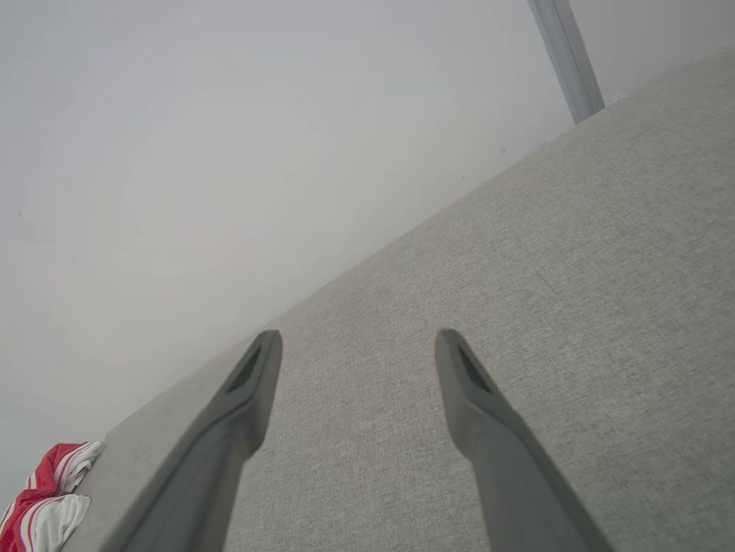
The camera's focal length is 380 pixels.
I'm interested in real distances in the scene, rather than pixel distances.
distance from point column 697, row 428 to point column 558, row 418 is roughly 5.3 centimetres
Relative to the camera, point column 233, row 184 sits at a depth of 58.9 centimetres.
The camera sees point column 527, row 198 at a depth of 34.1 centimetres.
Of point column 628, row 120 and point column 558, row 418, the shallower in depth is point column 558, row 418.
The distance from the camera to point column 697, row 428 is 14.9 centimetres.
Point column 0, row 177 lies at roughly 56.5 centimetres from the camera.
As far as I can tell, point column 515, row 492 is 6.3 centimetres from the camera.
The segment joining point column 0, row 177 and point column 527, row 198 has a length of 75.8 centimetres.
